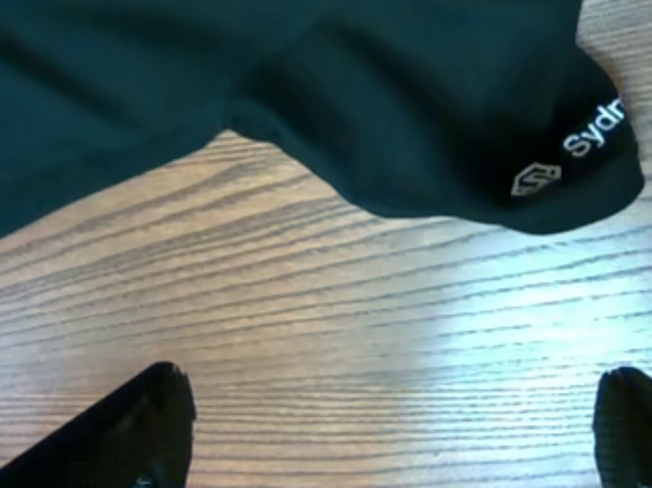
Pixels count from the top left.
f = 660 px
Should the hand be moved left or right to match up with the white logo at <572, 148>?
right
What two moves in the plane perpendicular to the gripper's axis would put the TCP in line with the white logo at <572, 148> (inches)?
2.5 to the right, 0.9 down
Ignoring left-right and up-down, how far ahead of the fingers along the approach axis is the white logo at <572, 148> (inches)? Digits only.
5.7
